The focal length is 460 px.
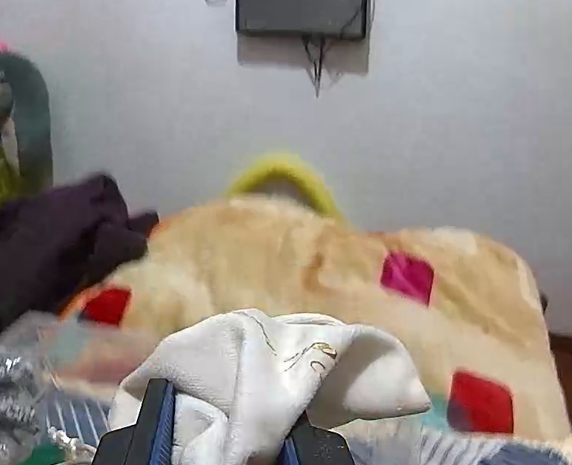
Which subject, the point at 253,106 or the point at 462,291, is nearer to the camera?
the point at 462,291

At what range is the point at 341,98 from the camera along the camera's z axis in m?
1.403

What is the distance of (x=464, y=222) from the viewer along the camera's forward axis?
1.462 metres

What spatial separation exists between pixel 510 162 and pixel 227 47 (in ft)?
3.222

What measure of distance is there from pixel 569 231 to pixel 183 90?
4.638ft

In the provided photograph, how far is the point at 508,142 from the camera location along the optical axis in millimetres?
1341

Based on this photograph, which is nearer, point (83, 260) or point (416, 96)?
point (83, 260)

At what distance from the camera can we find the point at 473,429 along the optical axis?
1.439 feet

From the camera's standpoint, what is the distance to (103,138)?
5.186 ft

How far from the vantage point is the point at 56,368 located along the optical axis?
0.286 m

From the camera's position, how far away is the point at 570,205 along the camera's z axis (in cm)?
136.0

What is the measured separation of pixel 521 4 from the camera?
117.9cm

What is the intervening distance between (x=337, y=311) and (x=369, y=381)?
489mm

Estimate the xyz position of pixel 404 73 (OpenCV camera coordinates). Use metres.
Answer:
(0.376, -0.495, 1.338)

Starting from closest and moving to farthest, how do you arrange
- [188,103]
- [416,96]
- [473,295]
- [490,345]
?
[490,345] → [473,295] → [416,96] → [188,103]

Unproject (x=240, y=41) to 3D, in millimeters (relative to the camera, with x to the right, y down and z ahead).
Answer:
(-129, -623, 1393)

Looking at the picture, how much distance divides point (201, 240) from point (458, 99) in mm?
1002

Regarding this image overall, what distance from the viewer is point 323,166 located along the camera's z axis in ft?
4.887

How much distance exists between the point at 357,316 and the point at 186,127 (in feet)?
3.702

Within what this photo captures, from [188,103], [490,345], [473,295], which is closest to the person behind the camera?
[490,345]

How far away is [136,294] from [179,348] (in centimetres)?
55.3

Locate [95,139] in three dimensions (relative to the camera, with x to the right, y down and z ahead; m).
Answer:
(-0.698, -0.361, 1.584)

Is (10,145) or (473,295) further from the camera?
(10,145)
